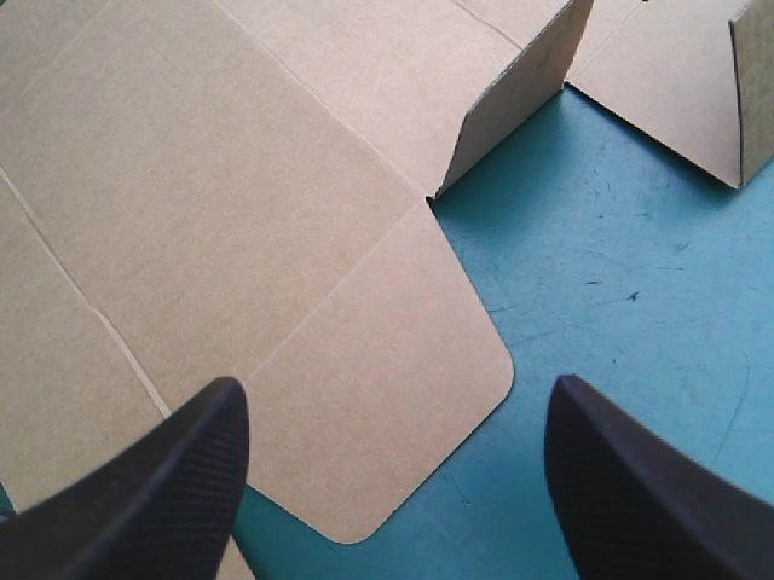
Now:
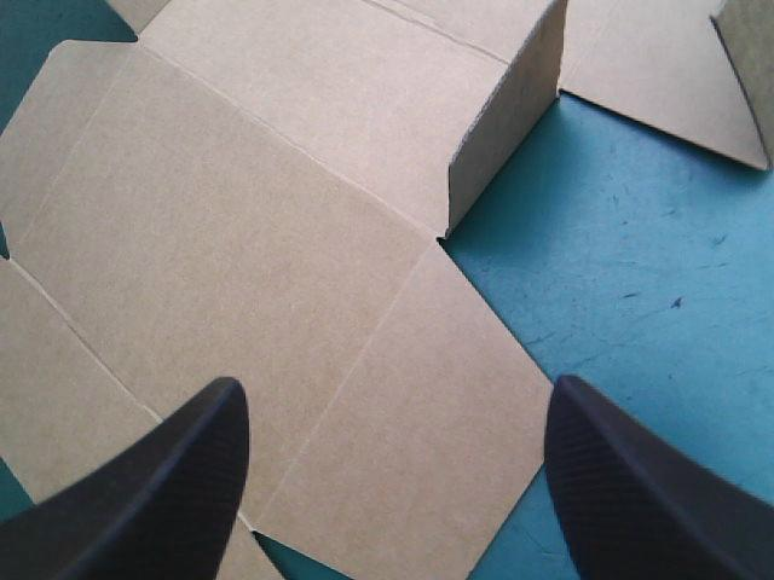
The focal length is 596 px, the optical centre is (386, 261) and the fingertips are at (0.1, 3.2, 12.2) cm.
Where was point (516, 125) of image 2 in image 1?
[524, 102]
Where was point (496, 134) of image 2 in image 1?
[506, 104]
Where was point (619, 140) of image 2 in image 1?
[611, 140]
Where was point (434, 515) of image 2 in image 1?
[370, 453]
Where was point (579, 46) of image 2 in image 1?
[590, 46]
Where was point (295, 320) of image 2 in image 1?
[270, 251]
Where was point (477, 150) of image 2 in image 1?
[486, 115]
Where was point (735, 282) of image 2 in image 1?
[688, 286]
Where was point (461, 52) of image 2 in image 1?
[479, 29]
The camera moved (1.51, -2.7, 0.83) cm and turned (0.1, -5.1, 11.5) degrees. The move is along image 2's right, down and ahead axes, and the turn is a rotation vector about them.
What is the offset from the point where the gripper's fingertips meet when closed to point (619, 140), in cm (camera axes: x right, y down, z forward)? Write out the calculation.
In image 1: (611, 140)
Lens distortion: small
With the camera's turn undone = (611, 140) rotated by (-0.1, 5.1, -11.5) degrees = (643, 87)
Shift in y = 87 - 140 = -53 px
Pixels from centre = 87 - 261 = -174 px
Depth = (focal length · move down - pixels from centre · move ahead) / shift = (596 · (-2.7) - (-174) · 0.83) / (-53) = (-1609.2 - (-144.42)) / (-53) = -1464.78 / (-53) = 27.6 cm
Right of the camera = (x - centre x) · depth / focal length = (619 - 386) · 27.6 / 596 = 10.8 cm
Down from the camera = (y - centre y) · depth / focal length = (140 - 261) · 27.6 / 596 = -5.6 cm
From the fingertips = (right, down, depth) - fingertips = (10.8, -5.6, 27.6) - (0.1, 3.2, 12.2) = (10.7, -8.8, 15.4) cm
Between the fingers? no
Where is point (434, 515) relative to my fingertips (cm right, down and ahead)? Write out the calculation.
In image 1: (370, 453)
Lens distortion: small
With the camera's turn undone = (370, 453) rotated by (-0.1, 5.1, -11.5) degrees = (462, 449)
Shift in y = 449 - 515 = -66 px
Pixels from centre = 449 - 261 = 188 px
Depth = (focal length · move down - pixels from centre · move ahead) / shift = (596 · (-2.7) - 188 · 0.83) / (-66) = (-1609.2 - 156.04) / (-66) = -1765.24 / (-66) = 26.7 cm
Right of the camera = (x - centre x) · depth / focal length = (434 - 386) · 26.7 / 596 = 2.2 cm
Down from the camera = (y - centre y) · depth / focal length = (515 - 261) · 26.7 / 596 = 11.4 cm
From the fingertips = (right, down, depth) - fingertips = (2.2, 11.4, 26.7) - (0.1, 3.2, 12.2) = (2.1, 8.2, 14.5) cm
Between the fingers? no
